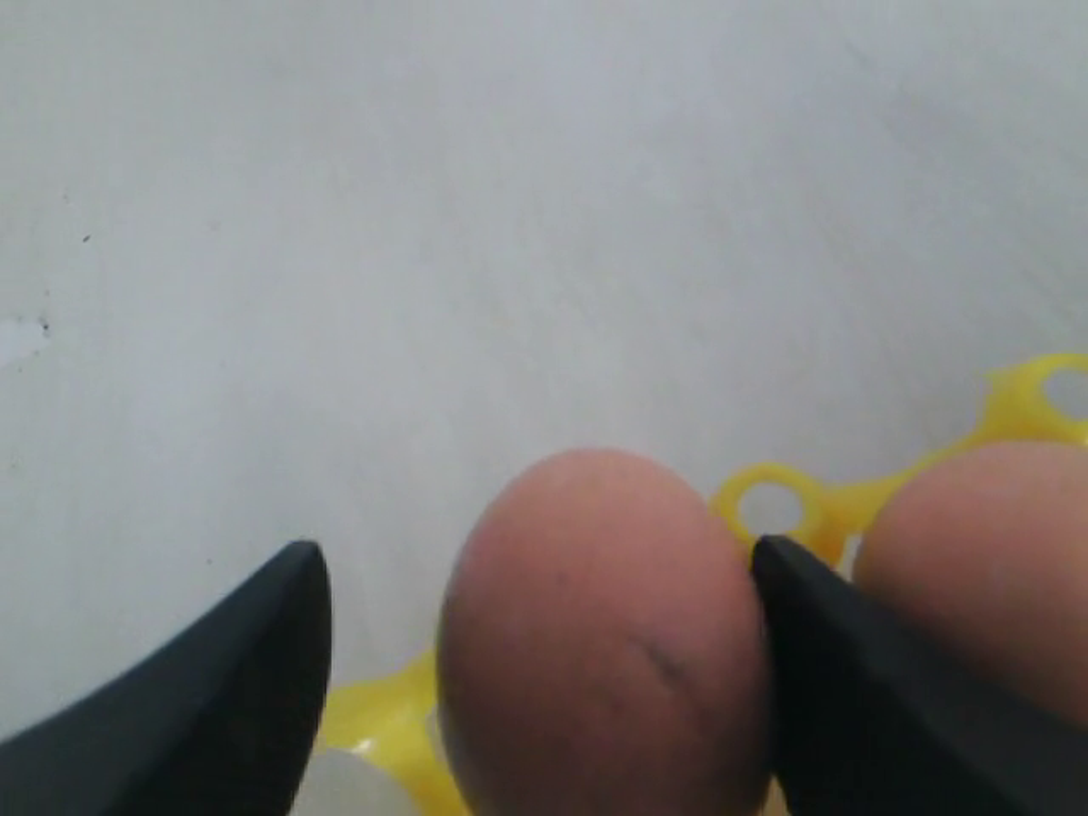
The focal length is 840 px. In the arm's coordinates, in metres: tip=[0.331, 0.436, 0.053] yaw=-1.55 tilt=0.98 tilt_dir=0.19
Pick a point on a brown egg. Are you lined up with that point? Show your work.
Brown egg: pixel (604, 638)
Where the gripper would land if it went straight down: (538, 596)
Gap right in the picture ≈ 0.013 m
Gap up in the picture ≈ -0.013 m
Picture right, in the arm's axes = (cos(yaw), sin(yaw)) = (cos(-1.55), sin(-1.55)) = (0.021, -1.000)
Picture up, in the arm's axes = (-sin(yaw), cos(yaw)) = (1.000, 0.021)
Move = gap right · picture right + gap up · picture up = 0.013 · (0.021, -1.000) + (-0.013) · (1.000, 0.021) = (-0.013, -0.013) m
New position = tip + move = (0.331, 0.436) + (-0.013, -0.013) = (0.318, 0.423) m
Length of the move = √((-0.013)² + (-0.013)²) = 0.018 m
Lined up (within 0.02 m)? 0.018 < 0.02, so yes
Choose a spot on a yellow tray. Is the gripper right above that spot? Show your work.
Yellow tray: pixel (774, 504)
Where the gripper would land if it went straight down: (538, 596)
Gap right in the picture ≈ 0.039 m
Gap up in the picture ≈ 0.035 m
Picture right, in the arm's axes = (cos(yaw), sin(yaw)) = (cos(-1.55), sin(-1.55)) = (0.021, -1.000)
Picture up, in the arm's axes = (-sin(yaw), cos(yaw)) = (1.000, 0.021)
Move = gap right · picture right + gap up · picture up = 0.039 · (0.021, -1.000) + 0.035 · (1.000, 0.021) = (0.036, -0.038) m
New position = tip + move = (0.331, 0.436) + (0.036, -0.038) = (0.367, 0.398) m
Length of the move = √(0.036² + (-0.038)²) = 0.052 m
Lined up (within 0.02 m)? 0.052 ≥ 0.02, so no
